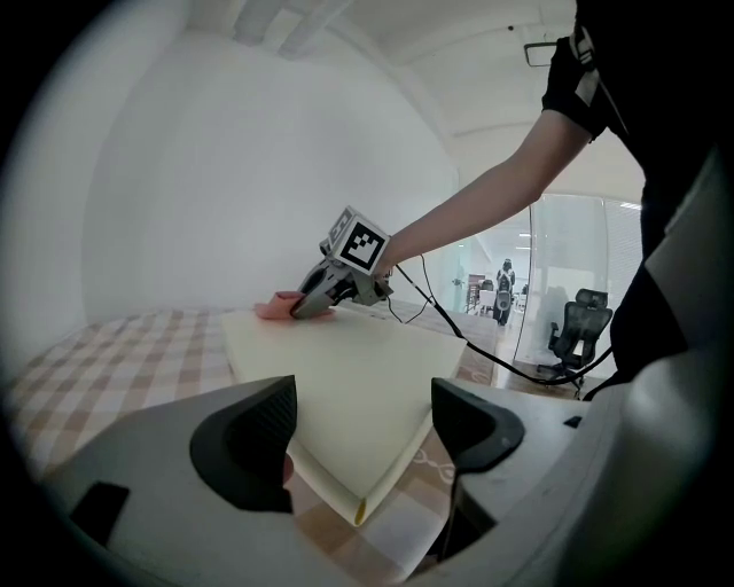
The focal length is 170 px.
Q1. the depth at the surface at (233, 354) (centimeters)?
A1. 14.1 cm

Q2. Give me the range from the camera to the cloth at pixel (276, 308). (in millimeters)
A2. 254 mm

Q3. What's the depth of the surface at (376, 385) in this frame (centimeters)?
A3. 12.9 cm

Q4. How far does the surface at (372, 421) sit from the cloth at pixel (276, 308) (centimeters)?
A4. 22.1 cm

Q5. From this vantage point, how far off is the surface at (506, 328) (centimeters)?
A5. 301.0 cm

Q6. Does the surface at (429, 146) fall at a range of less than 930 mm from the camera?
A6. Nope

